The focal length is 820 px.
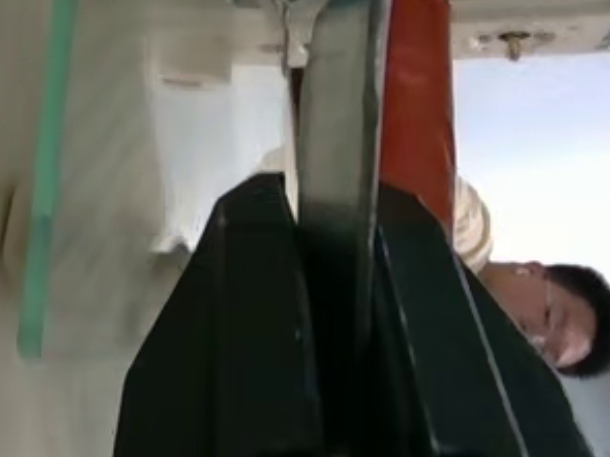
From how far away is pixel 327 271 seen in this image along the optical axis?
7.2cm

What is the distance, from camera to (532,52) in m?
0.397

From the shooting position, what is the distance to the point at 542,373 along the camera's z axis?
67 mm

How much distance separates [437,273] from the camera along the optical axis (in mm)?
69

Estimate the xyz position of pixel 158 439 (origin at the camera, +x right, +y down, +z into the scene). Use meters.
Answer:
(-0.011, 0.016, 0.062)

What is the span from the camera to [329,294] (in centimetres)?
7.2

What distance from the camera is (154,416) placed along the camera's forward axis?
6.3cm

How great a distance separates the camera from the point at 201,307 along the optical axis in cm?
6.9

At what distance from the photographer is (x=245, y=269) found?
0.070m

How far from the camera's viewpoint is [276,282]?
2.71 inches
